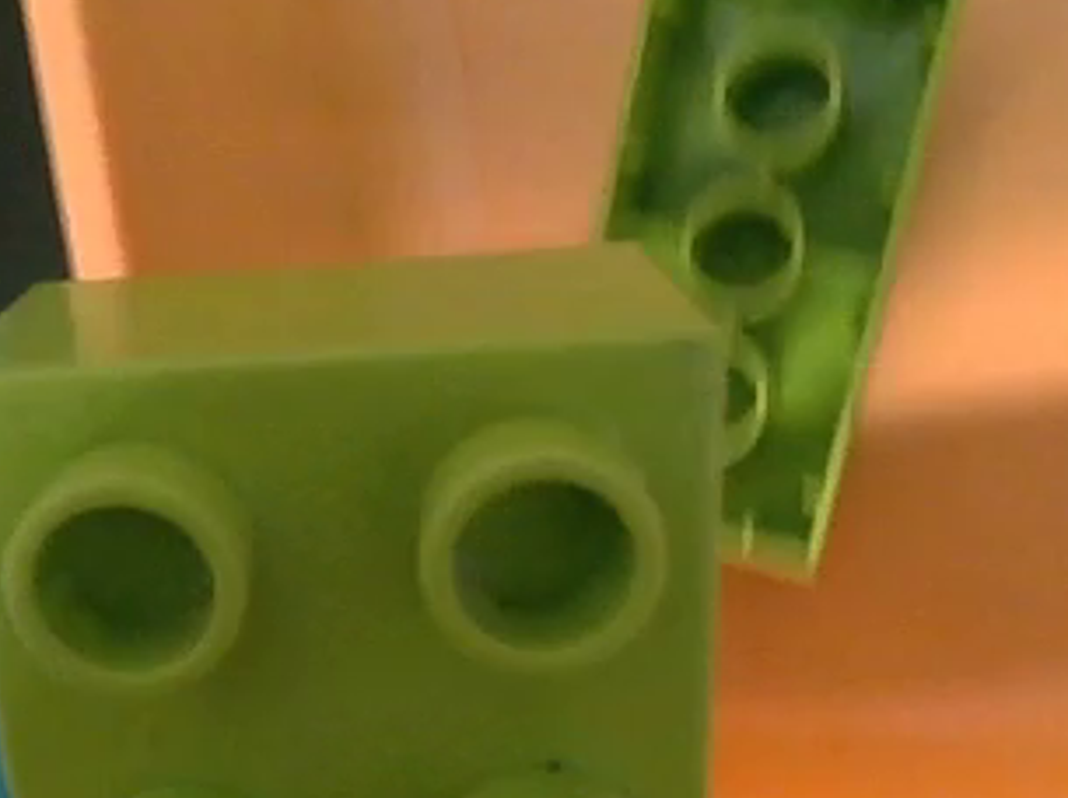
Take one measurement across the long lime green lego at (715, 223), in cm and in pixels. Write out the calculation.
Physical size ≈ 3.1 cm
Edges: (610, 197), (892, 268)
Size in the image = sqrt((892 - 610)^2 + (268 - 197)^2) = 291 px
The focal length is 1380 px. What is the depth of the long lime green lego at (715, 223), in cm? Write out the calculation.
Distance from the camera = focal length * physical size / size in the image = 1380 * 3.1 / 291 = 14.7 cm
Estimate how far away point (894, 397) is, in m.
0.17
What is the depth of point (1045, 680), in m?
0.16
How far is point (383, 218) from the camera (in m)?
0.18
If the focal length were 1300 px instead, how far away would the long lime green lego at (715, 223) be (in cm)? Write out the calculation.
Distance from the camera = focal length * physical size / size in the image = 1300 * 3.1 / 291 = 13.8 cm
